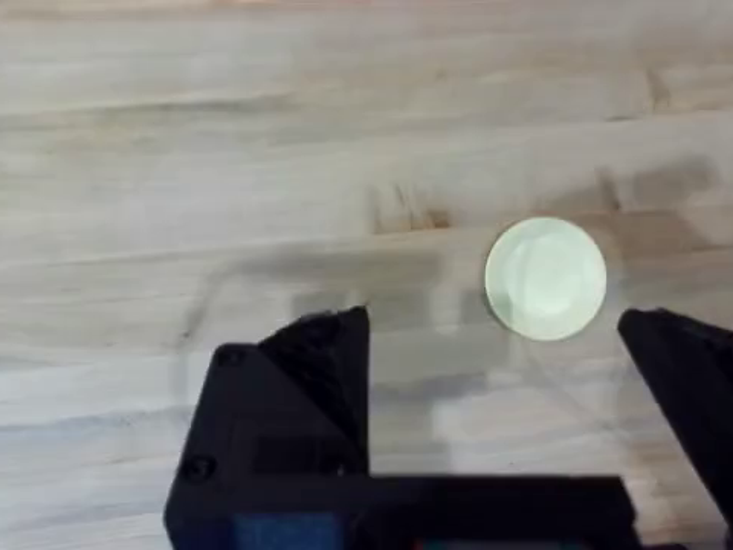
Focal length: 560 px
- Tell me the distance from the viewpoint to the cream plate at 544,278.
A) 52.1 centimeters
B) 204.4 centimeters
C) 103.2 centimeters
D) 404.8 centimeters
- A
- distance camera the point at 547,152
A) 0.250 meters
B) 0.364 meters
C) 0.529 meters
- C
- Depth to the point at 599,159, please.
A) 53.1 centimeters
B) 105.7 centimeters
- A
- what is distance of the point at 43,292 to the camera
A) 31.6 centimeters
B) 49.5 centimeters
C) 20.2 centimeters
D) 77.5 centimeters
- B
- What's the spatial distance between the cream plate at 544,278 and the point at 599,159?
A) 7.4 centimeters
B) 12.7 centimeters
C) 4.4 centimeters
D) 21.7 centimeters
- B
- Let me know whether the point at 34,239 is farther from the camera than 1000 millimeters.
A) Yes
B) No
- B
